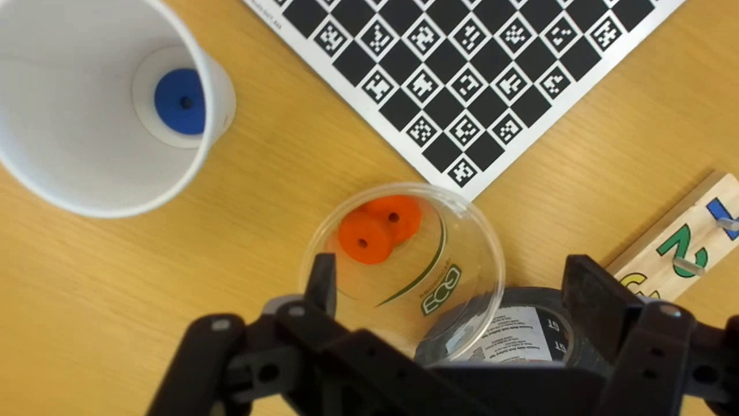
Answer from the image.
Which is farther away in this picture, the checkered board or the white cup? Answer in JSON.

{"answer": "checkered board"}

Edge to edge, how wide is the orange disc at (365, 236)? Use millimetres. Answer in JSON.

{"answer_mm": 38}

How far from the camera would you say the blue disc at (178, 94) is? Use millimetres. Answer in JSON.

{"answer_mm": 249}

